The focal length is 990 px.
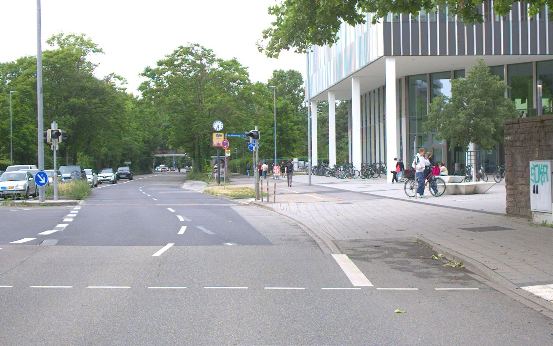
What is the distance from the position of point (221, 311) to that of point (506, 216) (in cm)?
1560

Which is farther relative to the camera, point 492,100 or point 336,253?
point 492,100

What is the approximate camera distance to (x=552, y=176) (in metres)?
20.5

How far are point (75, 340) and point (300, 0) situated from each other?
1151cm

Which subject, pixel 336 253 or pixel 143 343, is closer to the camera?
pixel 143 343

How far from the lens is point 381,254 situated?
16838mm

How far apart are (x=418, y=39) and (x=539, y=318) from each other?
180 ft

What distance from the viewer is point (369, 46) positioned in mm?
70319

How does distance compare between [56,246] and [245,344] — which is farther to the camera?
[56,246]

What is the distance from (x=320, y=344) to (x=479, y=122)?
39870mm

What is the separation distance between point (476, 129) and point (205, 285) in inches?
1448

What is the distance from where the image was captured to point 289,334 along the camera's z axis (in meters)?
8.83

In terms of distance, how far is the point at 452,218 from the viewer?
24.6m

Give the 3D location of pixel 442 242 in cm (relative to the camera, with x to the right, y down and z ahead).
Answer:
(311, 135, 1831)

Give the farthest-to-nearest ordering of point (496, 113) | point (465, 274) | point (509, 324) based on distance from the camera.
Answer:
point (496, 113), point (465, 274), point (509, 324)

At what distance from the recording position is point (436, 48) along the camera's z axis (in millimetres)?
63496

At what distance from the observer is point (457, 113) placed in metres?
47.8

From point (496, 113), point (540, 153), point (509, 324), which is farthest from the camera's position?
point (496, 113)

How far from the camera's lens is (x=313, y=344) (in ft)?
27.1

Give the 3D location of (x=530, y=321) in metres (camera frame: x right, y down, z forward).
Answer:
(2.47, 1.46, 9.53)

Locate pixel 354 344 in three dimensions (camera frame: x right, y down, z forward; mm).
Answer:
(664, 1449, 8214)

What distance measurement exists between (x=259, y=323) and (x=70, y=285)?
3.79 metres

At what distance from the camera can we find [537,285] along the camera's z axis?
12345 mm
